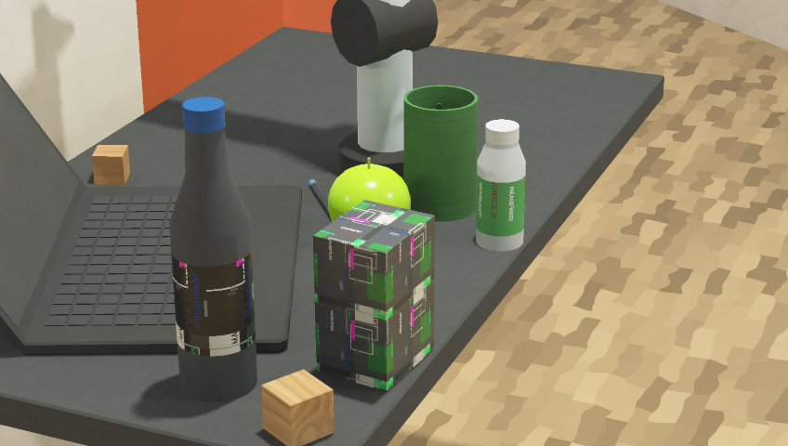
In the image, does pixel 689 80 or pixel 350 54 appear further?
pixel 689 80

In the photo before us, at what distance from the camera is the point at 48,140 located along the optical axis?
1569 millimetres

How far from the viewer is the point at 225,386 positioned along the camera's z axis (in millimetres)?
1238

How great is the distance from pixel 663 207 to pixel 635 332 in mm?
562

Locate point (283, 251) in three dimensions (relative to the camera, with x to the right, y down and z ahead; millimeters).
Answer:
(-99, 25, 1458)

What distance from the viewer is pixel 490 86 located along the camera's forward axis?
6.196 feet

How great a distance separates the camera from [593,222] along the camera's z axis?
10.905 feet

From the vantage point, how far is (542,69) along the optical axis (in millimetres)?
1945

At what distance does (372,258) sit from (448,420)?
144.4 cm

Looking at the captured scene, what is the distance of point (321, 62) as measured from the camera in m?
1.97

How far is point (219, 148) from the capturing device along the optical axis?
3.864 ft

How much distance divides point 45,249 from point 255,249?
0.604 feet

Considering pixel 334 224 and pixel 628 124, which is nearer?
pixel 334 224

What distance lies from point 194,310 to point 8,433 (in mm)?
948

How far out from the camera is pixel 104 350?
130.8 cm

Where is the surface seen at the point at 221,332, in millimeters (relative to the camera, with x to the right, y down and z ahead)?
(-129, 82, 1218)

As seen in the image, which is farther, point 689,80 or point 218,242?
point 689,80
